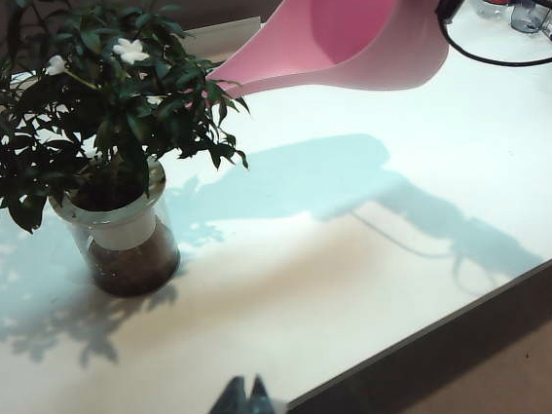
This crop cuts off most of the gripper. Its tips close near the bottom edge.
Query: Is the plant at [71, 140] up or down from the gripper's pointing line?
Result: Down
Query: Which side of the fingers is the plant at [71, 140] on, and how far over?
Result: 0.161 metres to the left
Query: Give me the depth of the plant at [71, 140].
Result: Around 0.339 metres
